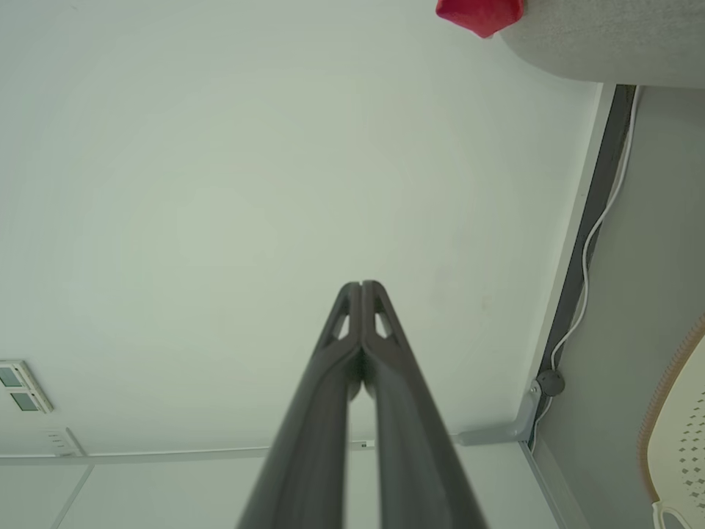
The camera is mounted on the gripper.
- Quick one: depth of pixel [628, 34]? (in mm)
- It's 197 mm away.
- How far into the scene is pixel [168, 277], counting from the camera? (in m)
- It's 0.632 m away.
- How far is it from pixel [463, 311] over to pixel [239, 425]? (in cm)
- That's roughly 54.9 cm.
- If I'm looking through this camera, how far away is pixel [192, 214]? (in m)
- Looks like 0.580 m.
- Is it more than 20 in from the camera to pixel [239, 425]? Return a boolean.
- true
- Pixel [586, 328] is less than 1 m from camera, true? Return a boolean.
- true
